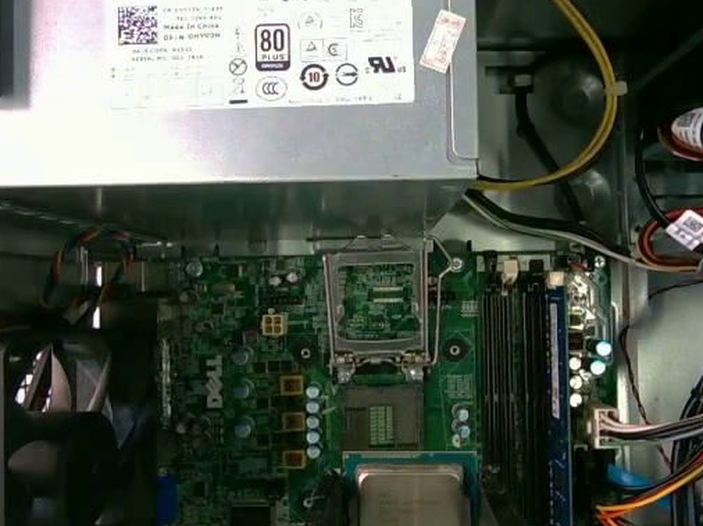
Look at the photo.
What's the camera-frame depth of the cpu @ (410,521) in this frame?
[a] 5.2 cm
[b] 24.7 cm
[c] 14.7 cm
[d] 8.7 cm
[c] 14.7 cm
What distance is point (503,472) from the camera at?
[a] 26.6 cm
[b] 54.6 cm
[a] 26.6 cm
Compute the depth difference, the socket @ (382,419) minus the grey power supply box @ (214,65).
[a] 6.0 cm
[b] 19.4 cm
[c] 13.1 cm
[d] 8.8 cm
[c] 13.1 cm
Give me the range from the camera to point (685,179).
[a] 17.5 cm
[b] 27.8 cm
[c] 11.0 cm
[b] 27.8 cm
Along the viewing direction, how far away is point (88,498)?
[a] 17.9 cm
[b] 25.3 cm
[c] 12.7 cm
[a] 17.9 cm
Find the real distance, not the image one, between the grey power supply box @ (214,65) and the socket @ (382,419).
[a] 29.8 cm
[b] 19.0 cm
[b] 19.0 cm
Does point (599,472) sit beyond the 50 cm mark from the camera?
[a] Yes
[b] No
[b] No
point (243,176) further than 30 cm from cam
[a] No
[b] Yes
[a] No
